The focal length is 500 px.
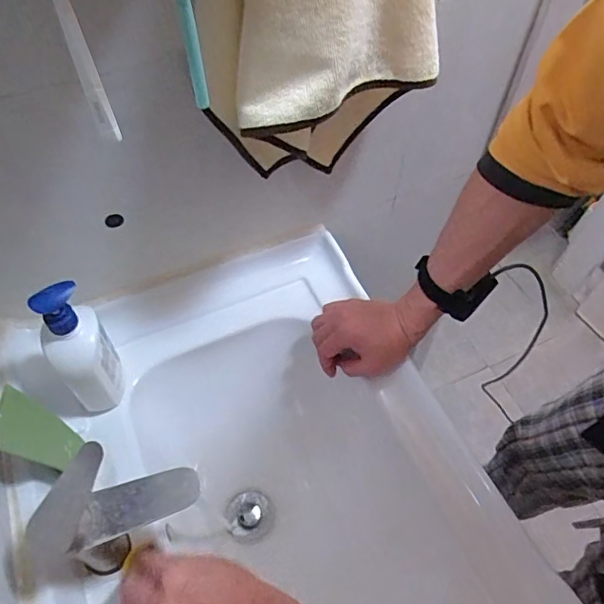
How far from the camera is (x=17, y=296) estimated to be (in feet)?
1.987

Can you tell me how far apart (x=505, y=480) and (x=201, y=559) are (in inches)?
31.55

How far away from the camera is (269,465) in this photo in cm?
70.7

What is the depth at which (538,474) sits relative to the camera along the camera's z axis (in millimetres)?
897

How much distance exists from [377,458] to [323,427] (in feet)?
0.303

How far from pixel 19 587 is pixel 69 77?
45.9cm

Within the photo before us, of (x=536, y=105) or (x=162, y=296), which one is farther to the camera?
(x=162, y=296)

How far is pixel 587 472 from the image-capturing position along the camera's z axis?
28.95 inches

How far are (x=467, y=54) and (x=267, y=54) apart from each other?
0.321 metres

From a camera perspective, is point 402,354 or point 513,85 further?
point 513,85

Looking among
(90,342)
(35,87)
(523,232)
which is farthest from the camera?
(90,342)

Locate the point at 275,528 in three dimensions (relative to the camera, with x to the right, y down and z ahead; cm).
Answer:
(-3.6, 30.8, 67.6)

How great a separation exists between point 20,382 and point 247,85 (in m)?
0.452

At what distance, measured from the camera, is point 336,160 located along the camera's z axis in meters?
0.645

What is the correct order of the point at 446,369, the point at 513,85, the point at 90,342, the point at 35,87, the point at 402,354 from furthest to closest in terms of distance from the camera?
the point at 446,369 > the point at 513,85 > the point at 402,354 > the point at 90,342 > the point at 35,87

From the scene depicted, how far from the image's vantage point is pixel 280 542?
66.9 cm

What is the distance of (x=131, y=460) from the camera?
0.636 meters

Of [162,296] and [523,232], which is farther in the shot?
[162,296]

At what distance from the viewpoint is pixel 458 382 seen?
1.495 m

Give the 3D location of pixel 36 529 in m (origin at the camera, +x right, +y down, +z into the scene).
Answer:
(-0.223, 0.191, 0.417)

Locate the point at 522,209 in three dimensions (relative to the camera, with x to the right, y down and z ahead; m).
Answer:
(0.207, -0.086, 0.466)

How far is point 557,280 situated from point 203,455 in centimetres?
139.4

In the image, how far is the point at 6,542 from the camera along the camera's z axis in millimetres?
460
